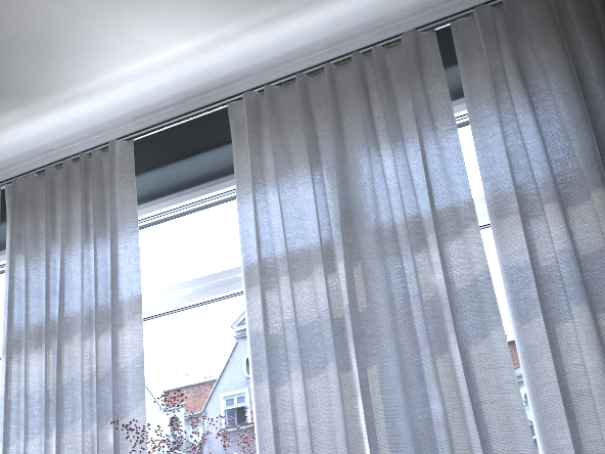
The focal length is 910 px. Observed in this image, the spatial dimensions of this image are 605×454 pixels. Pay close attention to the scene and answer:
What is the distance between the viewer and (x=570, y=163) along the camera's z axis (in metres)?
2.90

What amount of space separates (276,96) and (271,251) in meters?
0.65

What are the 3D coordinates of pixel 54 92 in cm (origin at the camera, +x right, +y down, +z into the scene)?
(-104, -56, 375)

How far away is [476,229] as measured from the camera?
299cm

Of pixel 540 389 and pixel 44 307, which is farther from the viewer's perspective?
pixel 44 307

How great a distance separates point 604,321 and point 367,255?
79 cm

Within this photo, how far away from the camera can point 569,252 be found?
2835 millimetres

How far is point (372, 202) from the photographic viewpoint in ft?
10.4

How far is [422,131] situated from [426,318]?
675mm

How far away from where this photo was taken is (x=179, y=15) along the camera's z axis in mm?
3439

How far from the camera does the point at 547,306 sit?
9.01ft

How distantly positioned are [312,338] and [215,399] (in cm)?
73

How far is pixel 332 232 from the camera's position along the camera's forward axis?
10.4ft

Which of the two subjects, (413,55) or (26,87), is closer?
(413,55)

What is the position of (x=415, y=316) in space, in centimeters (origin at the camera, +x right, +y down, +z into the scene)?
(36, 29, 293)

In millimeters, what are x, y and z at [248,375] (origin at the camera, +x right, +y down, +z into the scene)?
(-211, 585, 3536)

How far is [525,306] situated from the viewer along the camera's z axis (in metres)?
2.81

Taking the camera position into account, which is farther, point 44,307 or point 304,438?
point 44,307

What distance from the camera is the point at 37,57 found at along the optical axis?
3.54 meters

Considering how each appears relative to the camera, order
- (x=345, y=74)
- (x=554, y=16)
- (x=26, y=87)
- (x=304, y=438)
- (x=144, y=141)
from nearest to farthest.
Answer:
(x=304, y=438) < (x=554, y=16) < (x=345, y=74) < (x=26, y=87) < (x=144, y=141)

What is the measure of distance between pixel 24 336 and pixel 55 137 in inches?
38.3

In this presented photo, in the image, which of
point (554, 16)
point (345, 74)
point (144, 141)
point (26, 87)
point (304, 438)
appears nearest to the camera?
point (304, 438)

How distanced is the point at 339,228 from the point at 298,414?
663 millimetres
